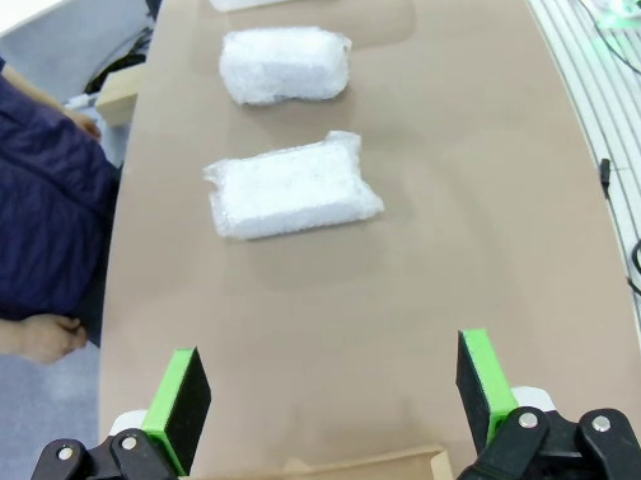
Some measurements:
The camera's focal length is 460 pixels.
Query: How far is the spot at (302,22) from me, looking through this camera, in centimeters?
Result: The depth is 63.0 centimeters.
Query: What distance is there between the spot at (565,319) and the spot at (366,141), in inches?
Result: Close to 11.8 inches.
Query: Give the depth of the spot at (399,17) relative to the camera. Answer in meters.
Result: Around 0.602 meters.
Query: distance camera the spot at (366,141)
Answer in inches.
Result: I'd estimate 21.1 inches.
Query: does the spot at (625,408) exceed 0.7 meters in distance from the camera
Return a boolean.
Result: false
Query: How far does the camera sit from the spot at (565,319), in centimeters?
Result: 42.0 centimeters or so.
